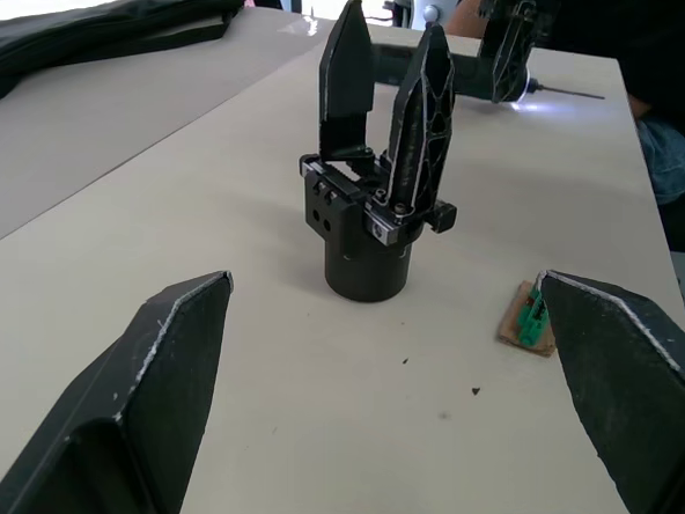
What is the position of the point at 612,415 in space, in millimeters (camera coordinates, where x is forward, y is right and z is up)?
(75, 46, -27)

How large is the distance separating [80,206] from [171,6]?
16.28 inches

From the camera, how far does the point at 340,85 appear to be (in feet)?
0.698

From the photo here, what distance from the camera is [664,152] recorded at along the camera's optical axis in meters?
0.825

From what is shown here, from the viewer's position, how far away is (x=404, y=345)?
8.89 inches

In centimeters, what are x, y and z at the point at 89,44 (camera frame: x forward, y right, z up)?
(50.9, -28.3, 23.7)

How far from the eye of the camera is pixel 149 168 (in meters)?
0.354

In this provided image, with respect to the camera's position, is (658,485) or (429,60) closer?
(658,485)

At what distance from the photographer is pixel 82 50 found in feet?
1.656

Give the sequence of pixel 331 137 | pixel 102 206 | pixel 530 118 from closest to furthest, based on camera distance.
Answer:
1. pixel 331 137
2. pixel 102 206
3. pixel 530 118

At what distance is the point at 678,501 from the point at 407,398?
5.67 inches

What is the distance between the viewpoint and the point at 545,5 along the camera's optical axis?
0.355 meters

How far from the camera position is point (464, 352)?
22.3 centimetres

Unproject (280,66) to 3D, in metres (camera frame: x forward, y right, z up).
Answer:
(0.533, -0.073, 0.223)

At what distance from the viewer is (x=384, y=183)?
0.708 feet

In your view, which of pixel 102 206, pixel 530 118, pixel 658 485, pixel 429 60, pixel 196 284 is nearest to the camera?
pixel 658 485

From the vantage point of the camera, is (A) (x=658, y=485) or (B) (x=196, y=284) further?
(B) (x=196, y=284)

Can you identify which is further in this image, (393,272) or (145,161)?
(145,161)

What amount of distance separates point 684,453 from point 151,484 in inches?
2.90

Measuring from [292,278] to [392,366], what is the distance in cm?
8.0

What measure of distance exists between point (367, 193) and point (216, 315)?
13.0 cm

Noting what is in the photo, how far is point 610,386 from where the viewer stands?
0.247 feet
